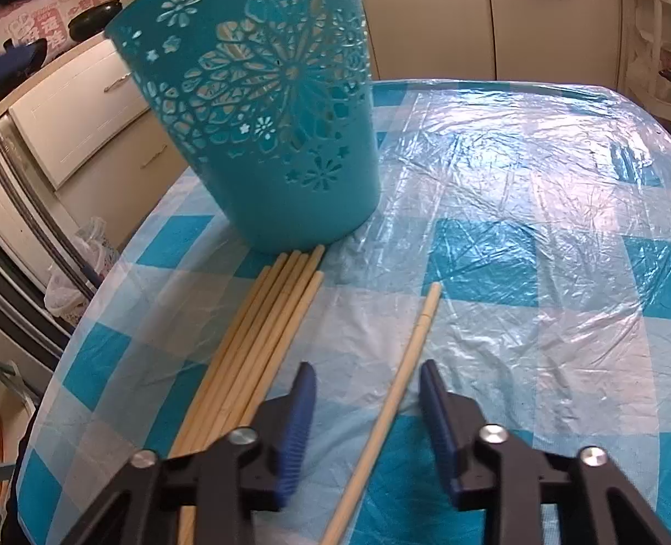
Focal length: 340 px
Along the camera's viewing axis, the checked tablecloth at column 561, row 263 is 13.9 centimeters out.
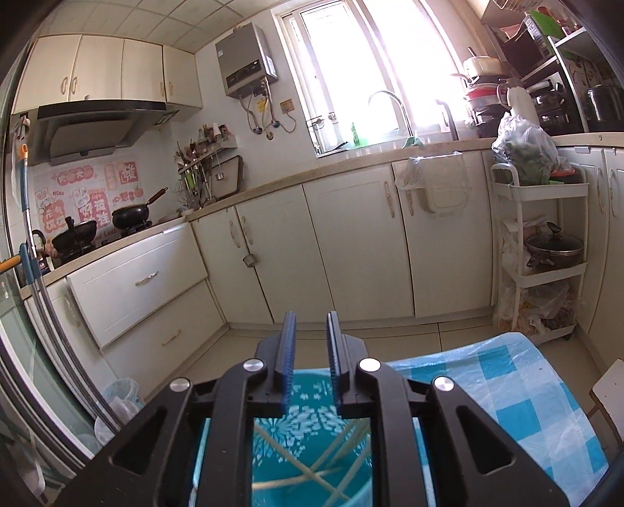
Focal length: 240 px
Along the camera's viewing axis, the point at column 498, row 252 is 73.1 centimeters out.
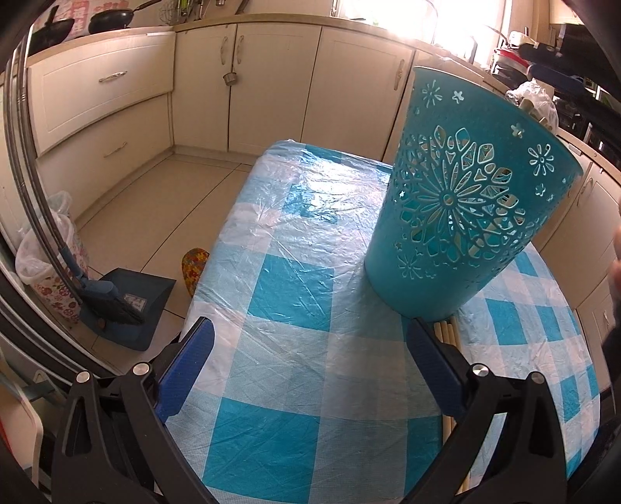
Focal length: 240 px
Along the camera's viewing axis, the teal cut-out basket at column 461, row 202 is 9.8 centimeters out.
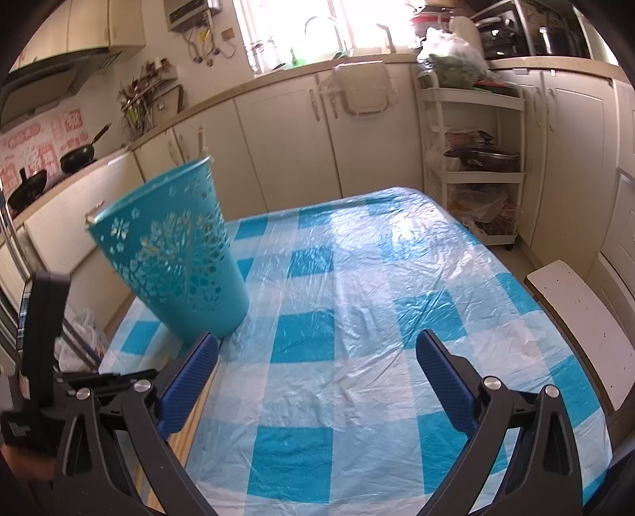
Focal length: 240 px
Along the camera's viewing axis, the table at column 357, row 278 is 25.4 centimeters out.
